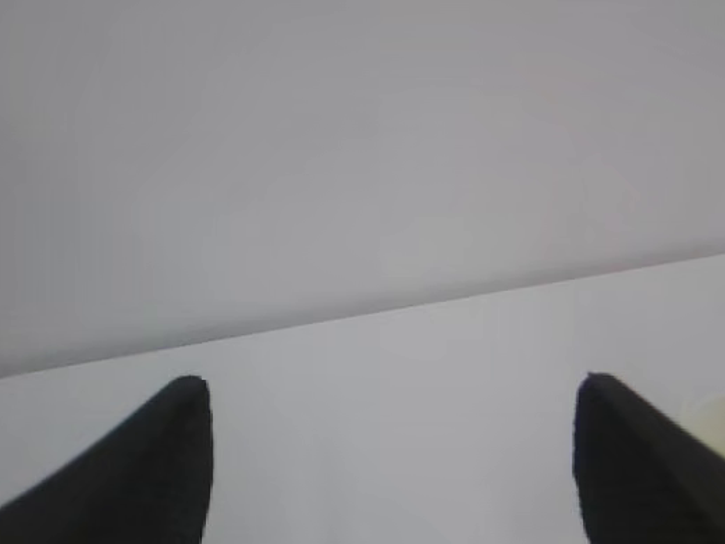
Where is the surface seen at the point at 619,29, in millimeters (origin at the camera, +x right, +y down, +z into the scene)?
(205, -193, 536)

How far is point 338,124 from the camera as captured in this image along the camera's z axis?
560mm

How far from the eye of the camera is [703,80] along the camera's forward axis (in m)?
0.579

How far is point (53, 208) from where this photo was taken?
0.575 m

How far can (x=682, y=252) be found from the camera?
0.711 meters

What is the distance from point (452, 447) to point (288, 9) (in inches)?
13.77

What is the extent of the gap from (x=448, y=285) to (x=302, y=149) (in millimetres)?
219

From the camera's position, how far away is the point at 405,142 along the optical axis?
0.581 metres

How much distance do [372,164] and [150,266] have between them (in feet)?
0.727

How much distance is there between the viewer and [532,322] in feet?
2.087

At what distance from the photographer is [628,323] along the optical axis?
620 millimetres

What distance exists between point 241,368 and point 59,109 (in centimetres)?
26.4

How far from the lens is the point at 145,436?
0.318 feet

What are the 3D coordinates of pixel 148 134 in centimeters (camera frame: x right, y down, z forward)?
(-16.9, -10.9, 54.3)

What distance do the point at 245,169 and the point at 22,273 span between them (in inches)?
8.67

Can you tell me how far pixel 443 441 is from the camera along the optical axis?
538 mm

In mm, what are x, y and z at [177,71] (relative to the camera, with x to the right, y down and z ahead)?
(-138, -149, 510)

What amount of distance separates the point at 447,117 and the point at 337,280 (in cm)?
19.6
